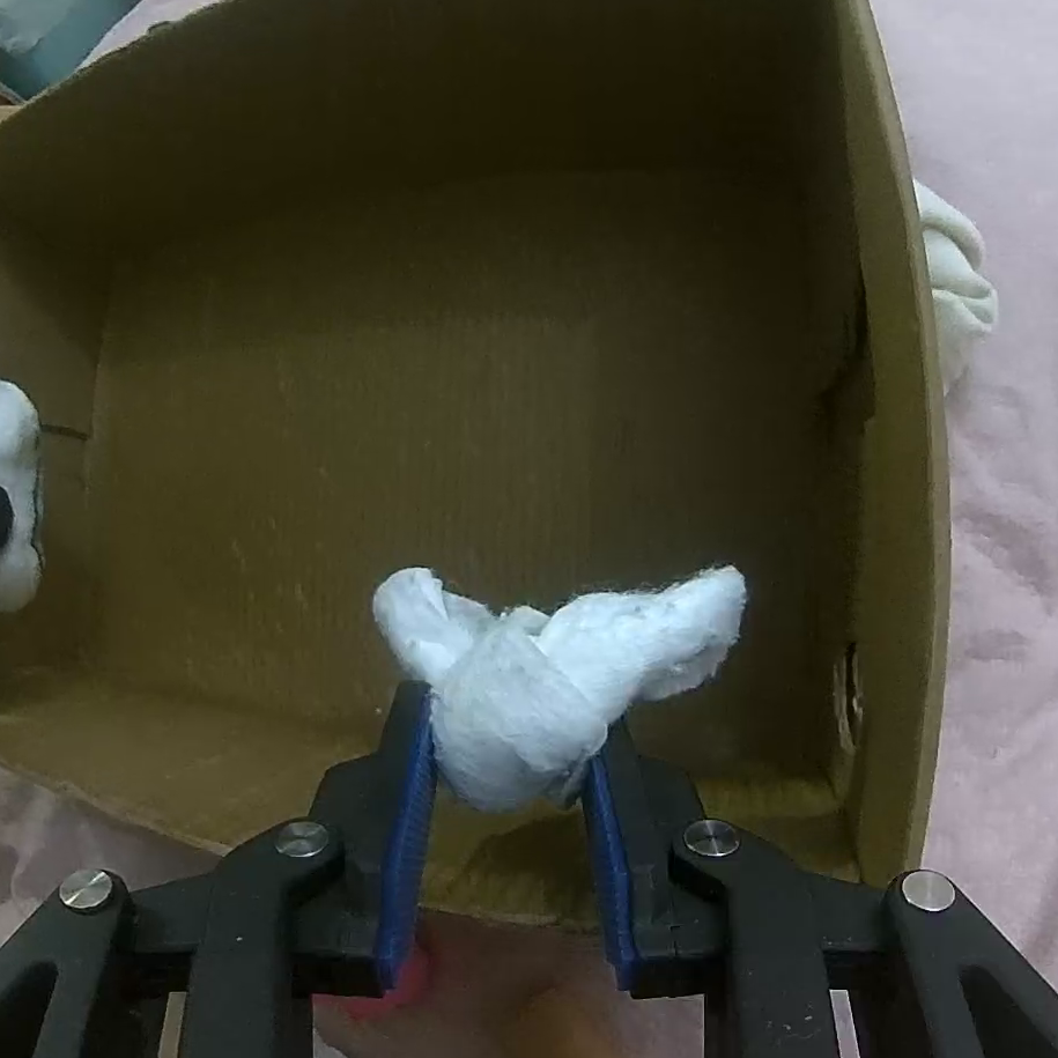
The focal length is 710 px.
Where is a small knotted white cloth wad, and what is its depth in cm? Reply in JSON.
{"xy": [527, 687], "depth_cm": 10.4}
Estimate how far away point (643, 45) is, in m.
0.141
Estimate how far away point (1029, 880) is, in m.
0.127
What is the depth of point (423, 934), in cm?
16.9
